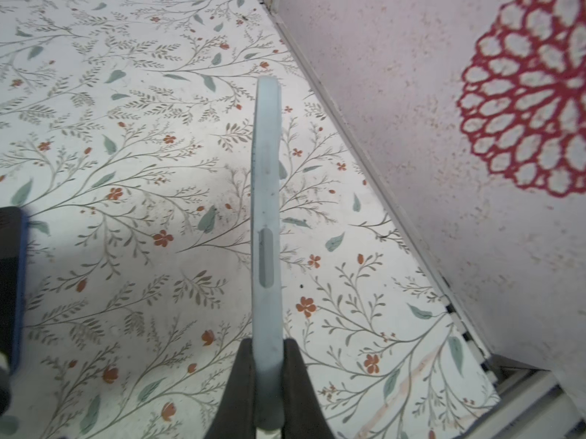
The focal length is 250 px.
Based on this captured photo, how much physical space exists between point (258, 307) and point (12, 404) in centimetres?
24.7

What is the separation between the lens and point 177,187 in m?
0.28

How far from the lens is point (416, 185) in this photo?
0.36 metres

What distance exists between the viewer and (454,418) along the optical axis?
0.802 feet

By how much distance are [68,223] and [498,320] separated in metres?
0.49

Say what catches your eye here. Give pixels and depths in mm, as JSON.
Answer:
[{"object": "pale-blue phone case", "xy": [265, 213], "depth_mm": 92}, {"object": "table", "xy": [111, 114], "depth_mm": 295}]

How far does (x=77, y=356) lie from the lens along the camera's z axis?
19.3 centimetres

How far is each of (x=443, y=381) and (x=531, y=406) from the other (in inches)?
3.52

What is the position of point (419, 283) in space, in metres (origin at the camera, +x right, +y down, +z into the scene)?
(0.141, 0.067, 0.294)

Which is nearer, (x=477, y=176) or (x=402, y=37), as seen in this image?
(x=477, y=176)

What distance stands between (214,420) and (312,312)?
0.20m

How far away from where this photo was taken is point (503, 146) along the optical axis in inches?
10.30

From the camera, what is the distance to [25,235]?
0.22 meters

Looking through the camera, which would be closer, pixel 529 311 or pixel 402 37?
pixel 529 311

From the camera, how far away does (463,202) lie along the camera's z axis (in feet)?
1.02

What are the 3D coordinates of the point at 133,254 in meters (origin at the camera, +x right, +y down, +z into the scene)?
(-0.162, 0.034, 0.235)

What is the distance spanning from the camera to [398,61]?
1.091 feet

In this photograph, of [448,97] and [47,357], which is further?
[448,97]
